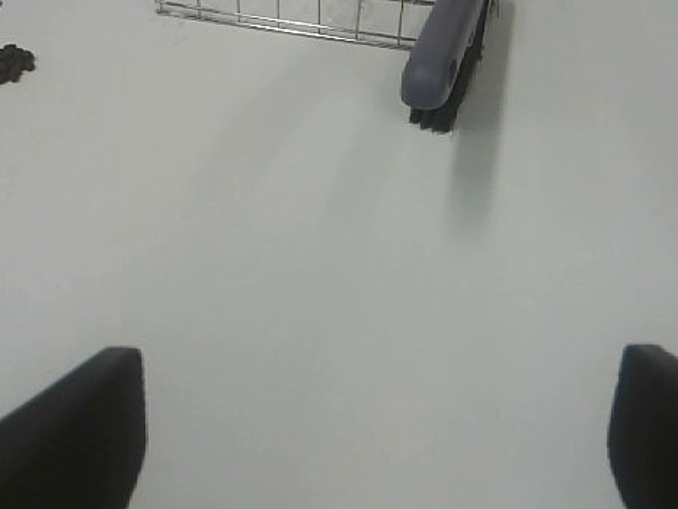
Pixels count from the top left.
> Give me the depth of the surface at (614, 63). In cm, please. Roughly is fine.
63 centimeters
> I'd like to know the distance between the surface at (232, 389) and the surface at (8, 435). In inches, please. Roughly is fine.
13 inches
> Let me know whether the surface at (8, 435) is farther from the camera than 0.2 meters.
nope
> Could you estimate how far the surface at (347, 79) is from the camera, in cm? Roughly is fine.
60 centimeters
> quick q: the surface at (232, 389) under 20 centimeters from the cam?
nope
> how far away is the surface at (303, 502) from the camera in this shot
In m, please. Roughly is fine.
0.37 meters
